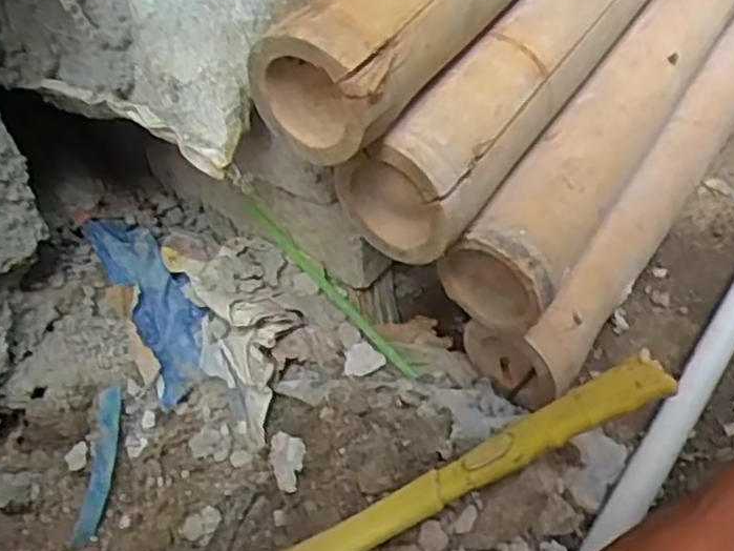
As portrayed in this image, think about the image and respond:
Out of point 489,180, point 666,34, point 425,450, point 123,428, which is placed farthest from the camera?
point 666,34

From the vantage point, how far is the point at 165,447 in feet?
1.689

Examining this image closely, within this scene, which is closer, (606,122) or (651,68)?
(606,122)

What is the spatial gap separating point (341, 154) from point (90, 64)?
15.6 cm

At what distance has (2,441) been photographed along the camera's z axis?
0.537 metres

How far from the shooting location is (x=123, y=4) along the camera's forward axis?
40.7cm

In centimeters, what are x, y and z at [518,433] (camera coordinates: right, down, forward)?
(7.8, 8.1, 41.3)

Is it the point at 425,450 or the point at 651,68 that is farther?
the point at 651,68

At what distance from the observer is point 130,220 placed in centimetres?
57.6

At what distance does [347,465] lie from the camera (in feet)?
1.508

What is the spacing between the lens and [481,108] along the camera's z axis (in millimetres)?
421

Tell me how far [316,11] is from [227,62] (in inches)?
3.22

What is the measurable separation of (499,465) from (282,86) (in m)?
0.218

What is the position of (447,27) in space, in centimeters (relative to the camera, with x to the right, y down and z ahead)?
(4.0, -12.2, 39.2)

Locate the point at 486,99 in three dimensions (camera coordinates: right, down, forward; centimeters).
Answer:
(6.4, -9.4, 42.6)

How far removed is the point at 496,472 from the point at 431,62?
0.688 feet

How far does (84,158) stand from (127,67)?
181mm

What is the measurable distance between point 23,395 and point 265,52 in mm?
296

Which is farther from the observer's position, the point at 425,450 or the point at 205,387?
the point at 205,387

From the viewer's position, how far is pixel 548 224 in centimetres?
43.9

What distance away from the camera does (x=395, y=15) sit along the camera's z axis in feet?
1.189

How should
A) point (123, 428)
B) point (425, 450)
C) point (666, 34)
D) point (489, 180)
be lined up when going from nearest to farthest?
point (489, 180) → point (425, 450) → point (123, 428) → point (666, 34)

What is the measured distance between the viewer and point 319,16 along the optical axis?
35.0 centimetres
